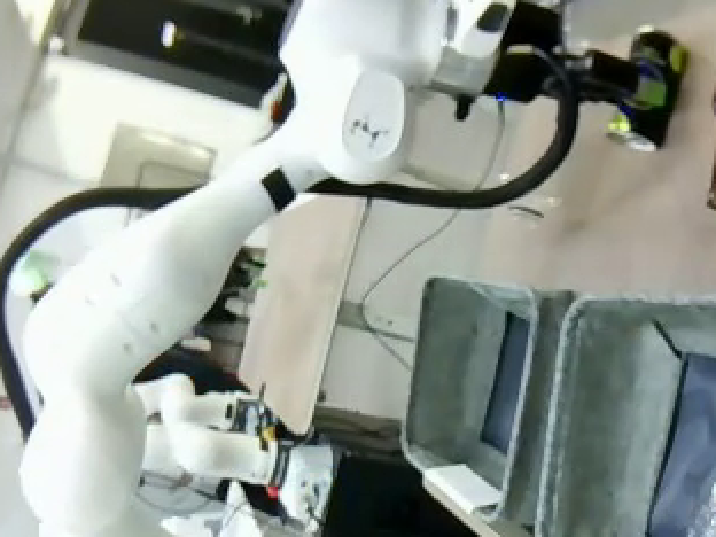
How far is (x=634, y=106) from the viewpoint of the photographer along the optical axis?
2.500 ft

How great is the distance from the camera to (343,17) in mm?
723

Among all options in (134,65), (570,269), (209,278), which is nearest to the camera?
(209,278)

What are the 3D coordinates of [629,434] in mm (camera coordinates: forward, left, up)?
(650, -222, -134)

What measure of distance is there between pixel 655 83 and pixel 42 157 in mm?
5179

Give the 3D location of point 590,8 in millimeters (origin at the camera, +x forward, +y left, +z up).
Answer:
(2950, -837, 991)

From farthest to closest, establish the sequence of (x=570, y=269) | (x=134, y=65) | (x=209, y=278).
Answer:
(x=134, y=65) → (x=570, y=269) → (x=209, y=278)

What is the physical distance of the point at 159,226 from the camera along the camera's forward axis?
698 millimetres

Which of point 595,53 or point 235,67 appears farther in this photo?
point 235,67

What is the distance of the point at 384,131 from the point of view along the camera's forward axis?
72.4cm

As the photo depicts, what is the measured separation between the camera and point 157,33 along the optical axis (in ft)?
17.094

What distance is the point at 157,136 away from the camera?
5478 millimetres

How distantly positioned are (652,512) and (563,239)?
1.243ft

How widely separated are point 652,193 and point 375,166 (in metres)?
0.271

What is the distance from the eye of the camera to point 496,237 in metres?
1.107

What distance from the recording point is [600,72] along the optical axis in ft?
2.450

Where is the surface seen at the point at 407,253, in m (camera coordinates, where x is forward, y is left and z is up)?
(2.168, -0.126, 0.040)

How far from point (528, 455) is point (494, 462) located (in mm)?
197

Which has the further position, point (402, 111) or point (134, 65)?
point (134, 65)

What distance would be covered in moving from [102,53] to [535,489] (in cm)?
509.3

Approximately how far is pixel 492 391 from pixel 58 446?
514 millimetres

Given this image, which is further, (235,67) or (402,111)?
(235,67)

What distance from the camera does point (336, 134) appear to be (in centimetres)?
71.8
